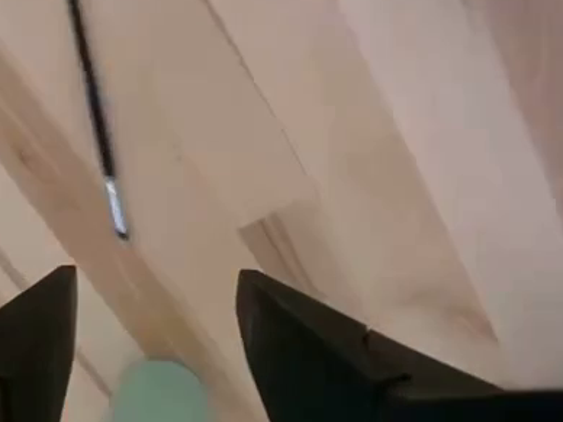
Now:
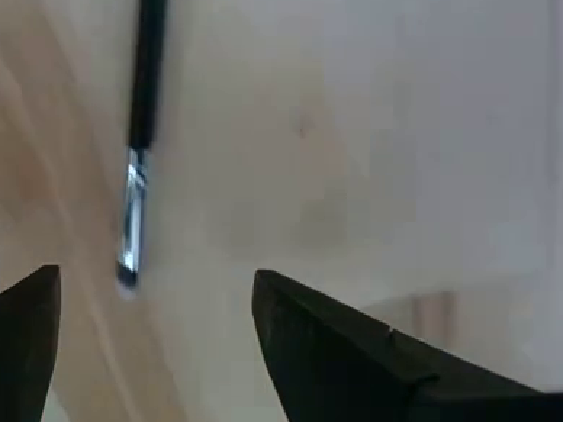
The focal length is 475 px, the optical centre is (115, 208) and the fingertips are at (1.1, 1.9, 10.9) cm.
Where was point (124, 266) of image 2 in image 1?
[119, 231]
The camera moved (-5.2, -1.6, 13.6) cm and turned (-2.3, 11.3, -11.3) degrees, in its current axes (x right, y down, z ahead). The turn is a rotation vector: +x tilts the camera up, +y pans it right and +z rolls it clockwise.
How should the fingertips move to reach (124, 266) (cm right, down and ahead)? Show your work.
In image 1: (119, 231)
Lens distortion: small
Corrected for the turn = (119, 231) rotated by (2.3, -11.3, 11.3) degrees = (22, 203)
Parallax in x = 22 - 124 = -102 px
Pixels from centre = 22 - 115 = -93 px
Depth = (focal length * move right - pixels from centre * move ahead) / parallax = (475 * (-5.2) - (-93) * 13.6) / (-102) = (-2470 - (-1264.8)) / (-102) = -1205.2 / (-102) = 11.8 cm
Right of the camera = (x - centre x) * depth / focal length = (124 - 115) * 11.8 / 475 = 0.2 cm
Down from the camera = (y - centre y) * depth / focal length = (266 - 208) * 11.8 / 475 = 1.4 cm
From the fingertips = (right, down, depth) - fingertips = (0.2, 1.4, 11.8) - (1.1, 1.9, 10.9) = (-0.9, -0.5, 0.9) cm
Between the fingers? maybe
